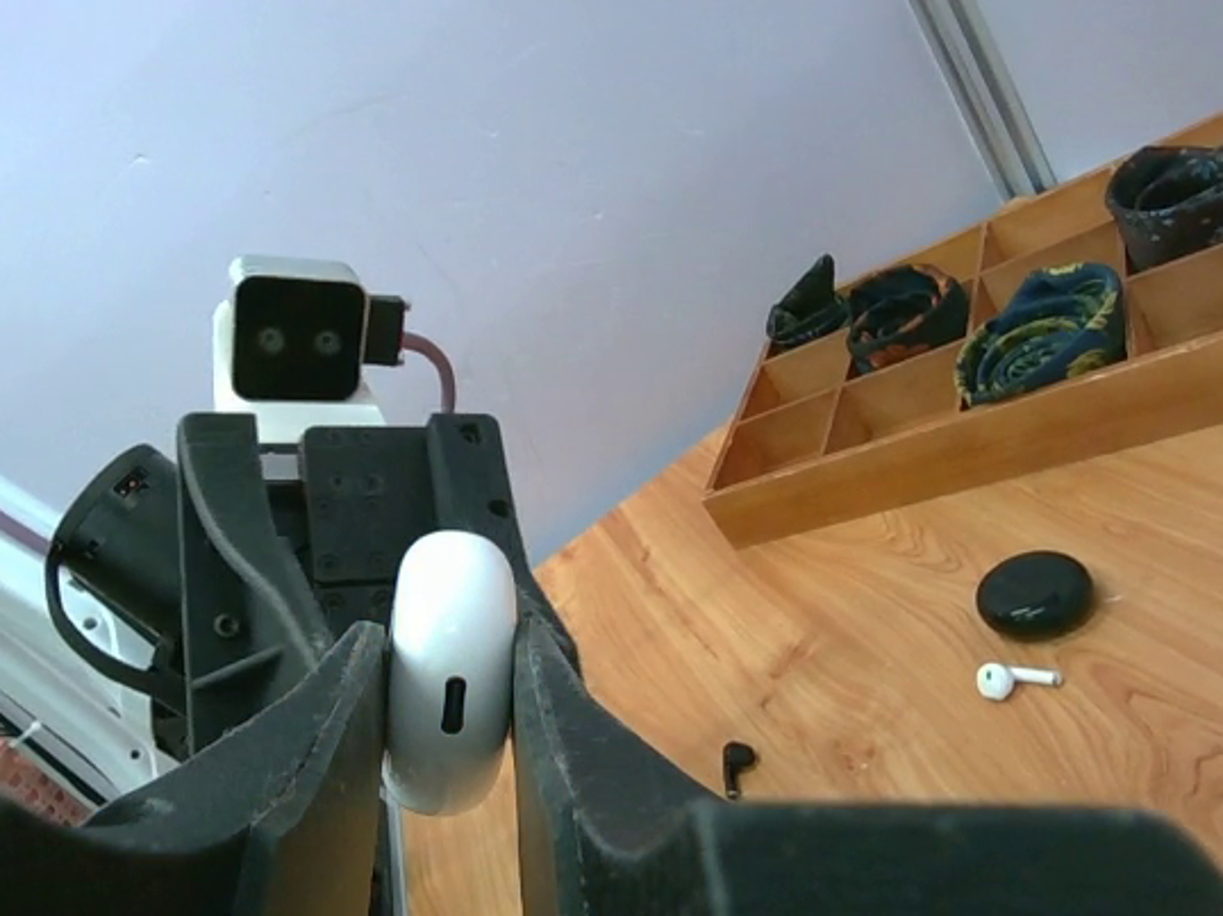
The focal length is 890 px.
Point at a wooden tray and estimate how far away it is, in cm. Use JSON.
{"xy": [826, 446], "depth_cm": 56.6}
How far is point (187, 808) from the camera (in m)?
0.074
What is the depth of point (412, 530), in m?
0.266
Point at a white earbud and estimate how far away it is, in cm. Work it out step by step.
Pixel: (453, 621)
Edge pixels: (445, 815), (458, 533)
Size in pixels = √((458 - 445)² + (815 - 533)²) = 282 px
Real size ≈ 4.6 cm
Distance from the camera = focal length × real size / size in pixels = 890 × 4.6 / 282 = 14.5 cm
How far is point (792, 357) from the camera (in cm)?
69.9
